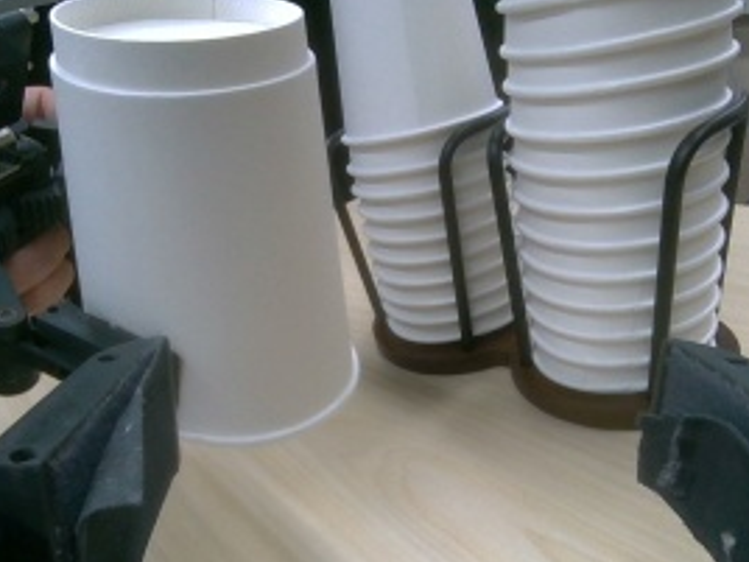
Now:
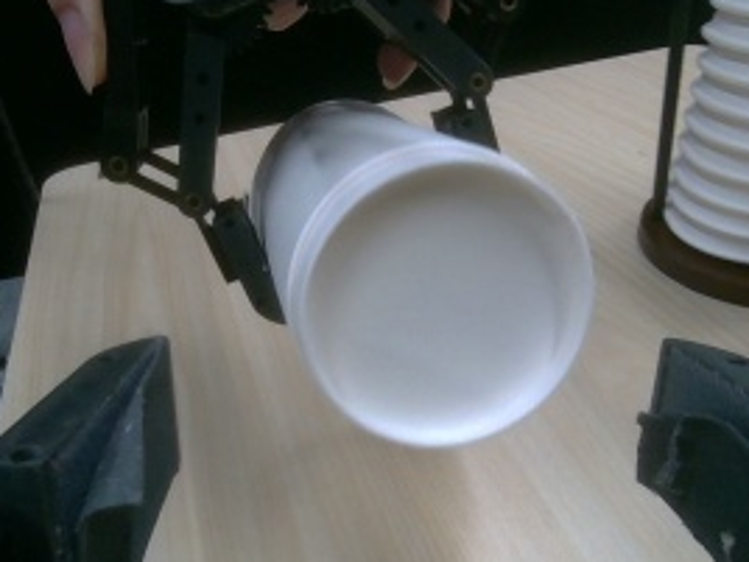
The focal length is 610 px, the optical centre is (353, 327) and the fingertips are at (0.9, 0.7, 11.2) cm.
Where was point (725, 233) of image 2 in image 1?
[425, 324]
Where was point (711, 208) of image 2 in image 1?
[409, 309]
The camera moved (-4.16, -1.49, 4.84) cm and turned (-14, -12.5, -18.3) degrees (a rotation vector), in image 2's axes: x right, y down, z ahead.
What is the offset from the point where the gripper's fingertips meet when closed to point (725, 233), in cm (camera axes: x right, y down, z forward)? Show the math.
In image 1: (425, 324)
Lens distortion: small
With the camera's turn undone = (425, 324) rotated by (14, 12.5, 18.3) degrees = (590, 217)
Disparity in x = 590 − 725 = -135 px
Pixels from centre = 590 − 353 = 237 px
Depth = (focal length × move right − pixels from centre × move ahead) ÷ disparity = (610 × (-4.16) − 237 × 4.84) ÷ (-135) = (-2537.6 − 1147.08) ÷ (-135) = -3684.68 ÷ (-135) = 27.3 cm
Right of the camera ≈ 16.8 cm
Down from the camera ≈ -4.2 cm
From the fingertips = (right, down, depth) − fingertips = (16.8, -4.2, 27.3) − (0.9, 0.7, 11.2) = (15.9, -4.9, 16.1) cm
Would the fingertips close on that exact spot? no
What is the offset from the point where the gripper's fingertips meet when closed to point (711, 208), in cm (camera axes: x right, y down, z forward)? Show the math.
In image 1: (409, 309)
Lens distortion: small
With the camera's turn undone = (409, 309) rotated by (14, 12.5, 18.3) degrees = (579, 196)
Disparity in x = 579 − 711 = -132 px
Pixels from centre = 579 − 353 = 226 px
Depth = (focal length × move right − pixels from centre × move ahead) ÷ disparity = (610 × (-4.16) − 226 × 4.84) ÷ (-132) = (-2537.6 − 1093.84) ÷ (-132) = -3631.44 ÷ (-132) = 27.5 cm
Right of the camera ≈ 16.3 cm
Down from the camera ≈ -5.4 cm
From the fingertips = (right, down, depth) − fingertips = (16.3, -5.4, 27.5) − (0.9, 0.7, 11.2) = (15.4, -6.1, 16.3) cm
Would the fingertips close on that exact spot? no
